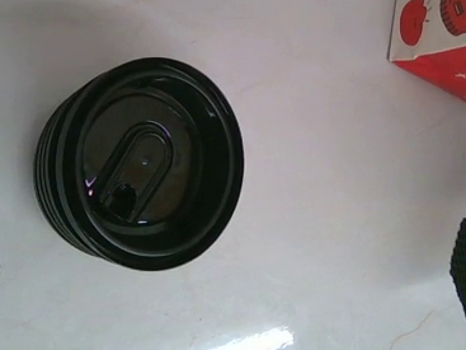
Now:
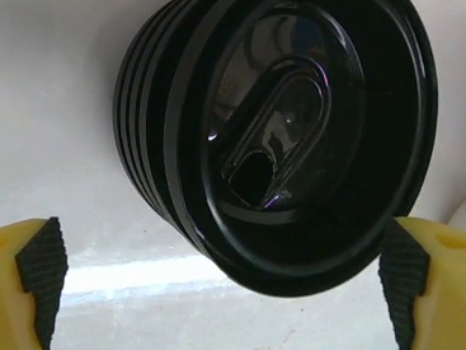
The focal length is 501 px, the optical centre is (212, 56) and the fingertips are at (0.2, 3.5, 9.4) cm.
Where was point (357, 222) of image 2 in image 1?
[199, 222]
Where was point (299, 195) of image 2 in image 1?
[162, 213]
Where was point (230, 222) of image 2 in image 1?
[111, 233]
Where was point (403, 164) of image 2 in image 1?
[224, 183]
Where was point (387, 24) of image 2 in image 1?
[197, 93]
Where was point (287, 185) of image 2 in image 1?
[151, 205]
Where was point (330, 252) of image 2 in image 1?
[181, 241]
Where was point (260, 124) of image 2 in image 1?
[123, 167]
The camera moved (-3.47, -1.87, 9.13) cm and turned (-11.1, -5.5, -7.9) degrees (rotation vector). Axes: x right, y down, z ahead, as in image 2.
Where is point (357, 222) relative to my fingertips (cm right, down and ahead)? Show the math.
Same point in image 1: (199, 222)
Lens distortion: small
Corrected for the turn = (199, 222) rotated by (11.1, 5.5, 7.9) degrees = (231, 120)
Shift in x = 231 - 357 = -126 px
Pixels from centre = 231 - 212 = 19 px
Depth = (focal length * move right - pixels from centre * move ahead) / shift = (501 * (-3.47) - 19 * 9.13) / (-126) = (-1738.47 - 173.47) / (-126) = -1911.94 / (-126) = 15.2 cm
Right of the camera = (x - centre x) * depth / focal length = (357 - 212) * 15.2 / 501 = 4.4 cm
Down from the camera = (y - centre y) * depth / focal length = (222 - 56) * 15.2 / 501 = 5.0 cm
From the fingertips = (right, down, depth) - fingertips = (4.4, 5.0, 15.2) - (0.2, 3.5, 9.4) = (4.2, 1.5, 5.8) cm
Is that point where the fingertips would close? no
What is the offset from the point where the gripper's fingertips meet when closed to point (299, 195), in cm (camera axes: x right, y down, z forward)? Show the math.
Same point in image 1: (162, 213)
Lens distortion: small
Corrected for the turn = (162, 213) rotated by (11.1, 5.5, 7.9) degrees = (198, 106)
Shift in x = 198 - 299 = -101 px
Pixels from centre = 198 - 212 = -14 px
Depth = (focal length * move right - pixels from centre * move ahead) / shift = (501 * (-3.47) - (-14) * 9.13) / (-101) = (-1738.47 - (-127.82)) / (-101) = -1610.65 / (-101) = 15.9 cm
Right of the camera = (x - centre x) * depth / focal length = (299 - 212) * 15.9 / 501 = 2.8 cm
Down from the camera = (y - centre y) * depth / focal length = (195 - 56) * 15.9 / 501 = 4.4 cm
From the fingertips = (right, down, depth) - fingertips = (2.8, 4.4, 15.9) - (0.2, 3.5, 9.4) = (2.6, 0.9, 6.5) cm
Is that point where the fingertips would close? no
